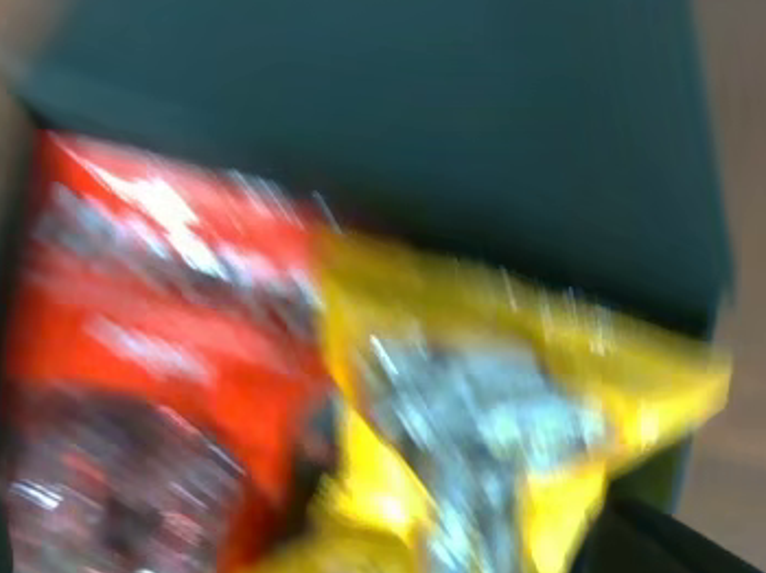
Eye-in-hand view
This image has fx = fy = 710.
The red snack packet located at (x=167, y=379): how far in front of the fingers, along the direction the hand points? In cm, please. Answer in a sentence. -> I'd say 9.9 cm.
The red snack packet located at (x=167, y=379) is on the left or the right of the end effector? Tell me briefly. -> Left.
